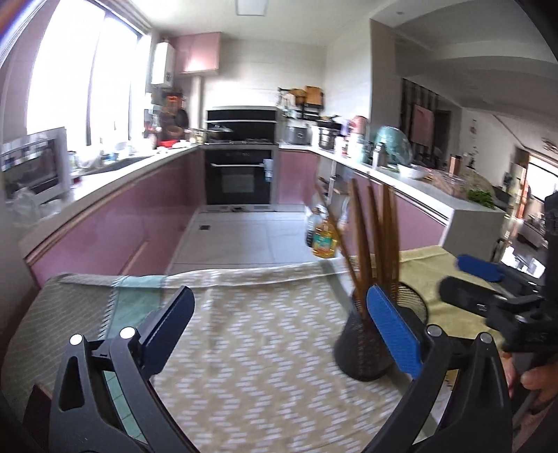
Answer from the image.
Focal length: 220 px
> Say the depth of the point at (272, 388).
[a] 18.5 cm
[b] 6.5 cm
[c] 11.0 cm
a
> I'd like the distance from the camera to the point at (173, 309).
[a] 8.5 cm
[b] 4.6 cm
a
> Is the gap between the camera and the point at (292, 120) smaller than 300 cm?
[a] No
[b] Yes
b
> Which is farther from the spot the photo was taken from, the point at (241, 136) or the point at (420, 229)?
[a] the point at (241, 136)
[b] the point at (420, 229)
a
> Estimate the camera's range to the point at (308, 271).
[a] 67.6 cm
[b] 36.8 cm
b
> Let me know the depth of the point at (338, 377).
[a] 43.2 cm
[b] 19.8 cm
b
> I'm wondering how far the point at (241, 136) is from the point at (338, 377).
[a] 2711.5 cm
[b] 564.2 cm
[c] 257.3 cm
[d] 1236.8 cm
c
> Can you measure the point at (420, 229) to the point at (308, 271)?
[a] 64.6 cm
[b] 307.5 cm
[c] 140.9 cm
a
